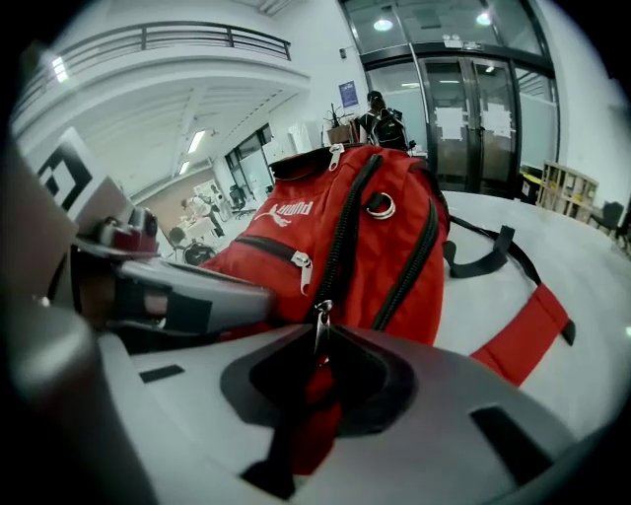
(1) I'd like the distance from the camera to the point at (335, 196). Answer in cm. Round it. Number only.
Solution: 14
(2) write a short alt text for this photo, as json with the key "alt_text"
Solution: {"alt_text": "a puma bag on a pale table, seen up close from a gripper camera in a bright indoor space"}
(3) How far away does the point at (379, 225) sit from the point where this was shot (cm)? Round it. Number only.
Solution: 14
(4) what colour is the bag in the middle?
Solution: red with black trim
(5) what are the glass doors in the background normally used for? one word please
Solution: entry
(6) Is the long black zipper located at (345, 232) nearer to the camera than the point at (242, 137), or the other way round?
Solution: long black zipper located at (345, 232)
